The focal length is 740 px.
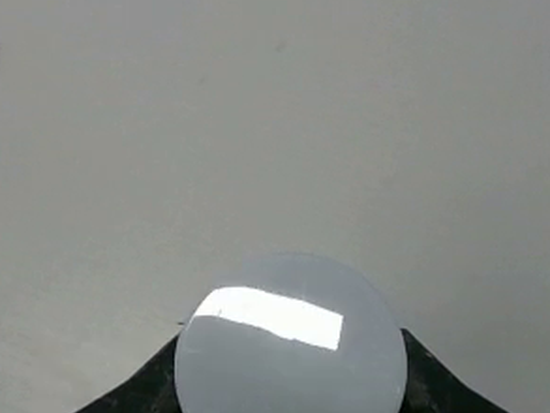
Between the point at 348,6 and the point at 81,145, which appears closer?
the point at 81,145

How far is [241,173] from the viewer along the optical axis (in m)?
0.323

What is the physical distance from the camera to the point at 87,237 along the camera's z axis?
315 mm

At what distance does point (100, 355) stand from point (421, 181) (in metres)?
0.152

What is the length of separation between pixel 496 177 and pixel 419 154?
0.113 feet

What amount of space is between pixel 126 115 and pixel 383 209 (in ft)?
0.403

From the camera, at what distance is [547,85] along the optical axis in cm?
33.4

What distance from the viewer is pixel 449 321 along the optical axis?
0.962 ft

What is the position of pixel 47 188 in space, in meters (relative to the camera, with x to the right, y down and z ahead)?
(-0.098, -0.008, 0.325)

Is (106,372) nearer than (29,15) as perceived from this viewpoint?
Yes

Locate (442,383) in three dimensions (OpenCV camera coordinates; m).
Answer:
(0.025, 0.026, 0.107)

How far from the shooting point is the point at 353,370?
0.325ft

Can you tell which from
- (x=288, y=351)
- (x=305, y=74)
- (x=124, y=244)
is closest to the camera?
(x=288, y=351)

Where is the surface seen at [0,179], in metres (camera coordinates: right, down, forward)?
(-0.120, -0.012, 0.327)

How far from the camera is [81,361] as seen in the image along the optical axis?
29.4 centimetres

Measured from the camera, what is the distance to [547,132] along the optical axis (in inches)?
12.79

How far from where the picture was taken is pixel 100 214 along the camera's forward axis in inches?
12.55

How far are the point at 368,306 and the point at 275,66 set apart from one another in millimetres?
252

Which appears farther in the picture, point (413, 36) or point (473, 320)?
point (413, 36)

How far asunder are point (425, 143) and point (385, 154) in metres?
0.018

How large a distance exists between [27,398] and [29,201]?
0.085m

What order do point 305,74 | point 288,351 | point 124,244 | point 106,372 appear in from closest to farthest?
point 288,351 → point 106,372 → point 124,244 → point 305,74

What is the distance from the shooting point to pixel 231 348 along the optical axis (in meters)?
0.101
